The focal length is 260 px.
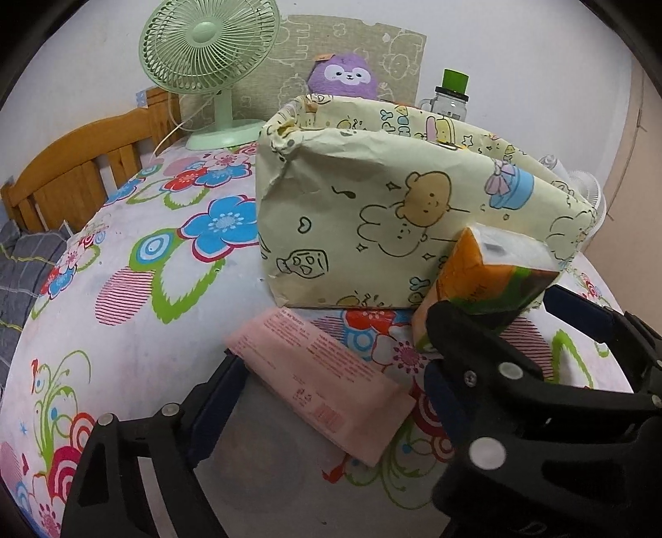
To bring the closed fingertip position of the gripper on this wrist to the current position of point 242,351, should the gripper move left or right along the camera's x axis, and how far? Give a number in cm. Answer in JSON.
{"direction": "left", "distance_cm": 4.5}

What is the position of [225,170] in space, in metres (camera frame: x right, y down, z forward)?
(-0.138, -0.151, 0.279)

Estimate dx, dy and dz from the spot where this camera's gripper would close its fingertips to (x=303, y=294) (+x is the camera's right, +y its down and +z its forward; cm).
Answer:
(-1.5, -3.2, 0.0)

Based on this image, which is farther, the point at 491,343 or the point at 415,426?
the point at 415,426

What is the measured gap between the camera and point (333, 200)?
0.089 m

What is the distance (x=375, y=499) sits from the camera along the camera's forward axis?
0.080m

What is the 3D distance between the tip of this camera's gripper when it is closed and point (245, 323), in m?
0.051

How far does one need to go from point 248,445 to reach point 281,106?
0.609 m

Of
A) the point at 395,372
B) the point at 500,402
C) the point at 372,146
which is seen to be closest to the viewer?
the point at 500,402

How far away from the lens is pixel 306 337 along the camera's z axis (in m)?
0.124

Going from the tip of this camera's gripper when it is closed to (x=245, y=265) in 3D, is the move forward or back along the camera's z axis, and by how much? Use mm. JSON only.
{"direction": "forward", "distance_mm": 35}

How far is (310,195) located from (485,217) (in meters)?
0.072

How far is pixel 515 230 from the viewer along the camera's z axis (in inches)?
3.77

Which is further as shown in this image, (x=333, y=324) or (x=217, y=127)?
(x=217, y=127)

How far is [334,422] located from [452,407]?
4.9 cm

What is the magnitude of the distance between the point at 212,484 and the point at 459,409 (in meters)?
0.103

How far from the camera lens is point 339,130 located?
0.228 feet

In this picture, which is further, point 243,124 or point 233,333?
point 243,124

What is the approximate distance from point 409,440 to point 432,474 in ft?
0.071

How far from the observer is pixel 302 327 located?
0.129 m

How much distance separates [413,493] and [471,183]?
0.427 feet

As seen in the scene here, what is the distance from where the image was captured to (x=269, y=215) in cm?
9.3

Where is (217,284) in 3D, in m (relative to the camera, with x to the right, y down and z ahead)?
(-0.075, -0.003, 0.153)

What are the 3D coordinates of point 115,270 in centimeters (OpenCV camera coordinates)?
(-18.0, -1.6, 15.2)

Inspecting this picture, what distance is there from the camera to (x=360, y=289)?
12.8 cm

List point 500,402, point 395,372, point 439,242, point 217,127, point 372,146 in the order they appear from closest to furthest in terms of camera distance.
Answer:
point 500,402, point 372,146, point 439,242, point 395,372, point 217,127

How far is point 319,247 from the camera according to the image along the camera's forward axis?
10.6cm
